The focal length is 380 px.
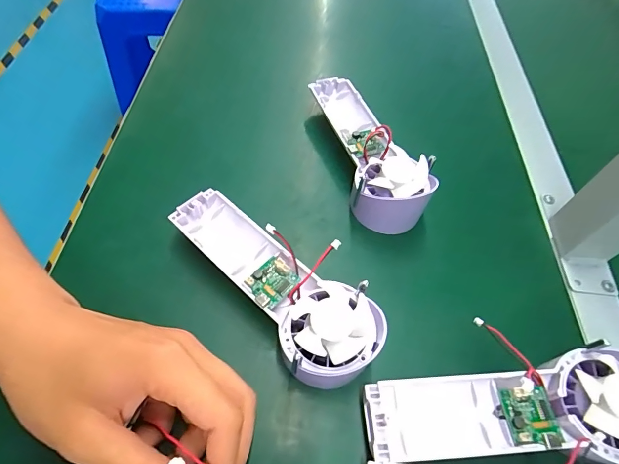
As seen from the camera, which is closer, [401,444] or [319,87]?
[401,444]

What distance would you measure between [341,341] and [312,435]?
69 millimetres

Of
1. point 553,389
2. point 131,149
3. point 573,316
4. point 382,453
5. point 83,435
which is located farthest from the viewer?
point 131,149

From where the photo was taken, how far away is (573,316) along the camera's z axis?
0.30 metres

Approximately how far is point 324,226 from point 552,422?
198 mm

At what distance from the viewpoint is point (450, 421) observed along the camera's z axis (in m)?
0.23

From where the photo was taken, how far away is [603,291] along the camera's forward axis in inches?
11.96

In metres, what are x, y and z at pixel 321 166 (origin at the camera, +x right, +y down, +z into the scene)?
(0.012, -0.064, 0.364)

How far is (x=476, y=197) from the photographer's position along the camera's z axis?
0.37m

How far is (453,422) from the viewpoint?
0.23m

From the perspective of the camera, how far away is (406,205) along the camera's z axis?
286mm

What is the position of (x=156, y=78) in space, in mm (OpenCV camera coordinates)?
(-162, -163, 399)

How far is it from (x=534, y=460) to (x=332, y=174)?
10.06 inches

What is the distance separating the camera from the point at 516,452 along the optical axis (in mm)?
211

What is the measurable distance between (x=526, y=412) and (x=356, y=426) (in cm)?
10.2

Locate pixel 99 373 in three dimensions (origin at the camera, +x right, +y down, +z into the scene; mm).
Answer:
(-99, 67, 178)

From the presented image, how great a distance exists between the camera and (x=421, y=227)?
0.33 metres

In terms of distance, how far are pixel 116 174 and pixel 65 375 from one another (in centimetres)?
21.0

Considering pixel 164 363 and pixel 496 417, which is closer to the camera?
pixel 164 363

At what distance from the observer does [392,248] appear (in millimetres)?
321

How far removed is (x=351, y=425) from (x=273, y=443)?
5.0 centimetres

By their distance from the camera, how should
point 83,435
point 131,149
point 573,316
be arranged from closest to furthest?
point 83,435
point 573,316
point 131,149

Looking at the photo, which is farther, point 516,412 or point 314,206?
point 314,206
